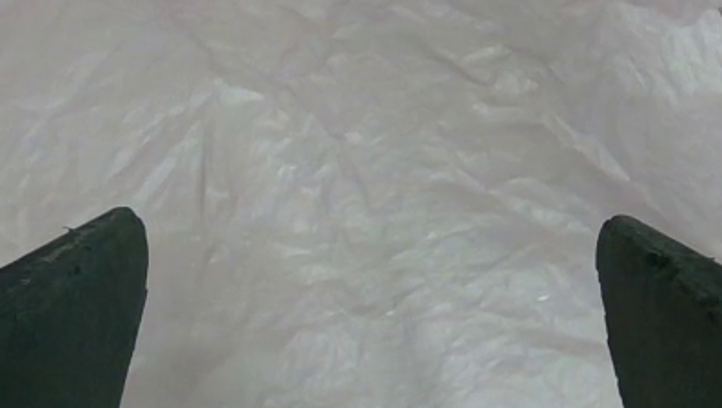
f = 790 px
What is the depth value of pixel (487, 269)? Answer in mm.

347 mm

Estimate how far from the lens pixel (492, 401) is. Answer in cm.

33.1 cm

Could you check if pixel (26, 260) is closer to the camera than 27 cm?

yes

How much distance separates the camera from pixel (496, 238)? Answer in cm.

35.1 cm

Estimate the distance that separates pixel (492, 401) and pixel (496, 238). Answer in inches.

2.7 in

